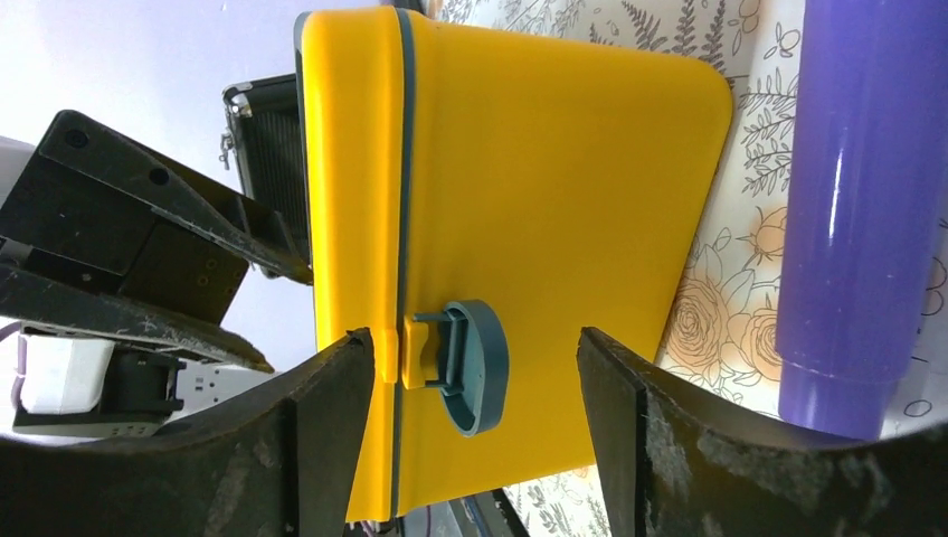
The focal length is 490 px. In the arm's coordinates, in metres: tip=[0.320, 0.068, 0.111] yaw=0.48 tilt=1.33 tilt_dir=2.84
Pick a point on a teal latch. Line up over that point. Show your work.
Teal latch: pixel (472, 349)
Spot straight below the gripper: (488, 332)
Error right in the picture: about -0.009 m
Error up in the picture: about -0.008 m
Picture right, in the arm's axes = (cos(yaw), sin(yaw)) = (cos(0.48), sin(0.48)) = (0.887, 0.462)
Picture up, in the arm's axes = (-sin(yaw), cos(yaw)) = (-0.462, 0.887)
Move = error right * picture right + error up * picture up = -0.009 * (0.887, 0.462) + (-0.008) * (-0.462, 0.887) = (-0.004, -0.011) m
Goal = tip + move = (0.320, 0.068) + (-0.004, -0.011) = (0.316, 0.057) m
Distance to move = sqrt((-0.004)^2 + (-0.011)^2) = 0.012 m
Lined up before moving (within 0.02 m)? 0.012 < 0.02, so yes
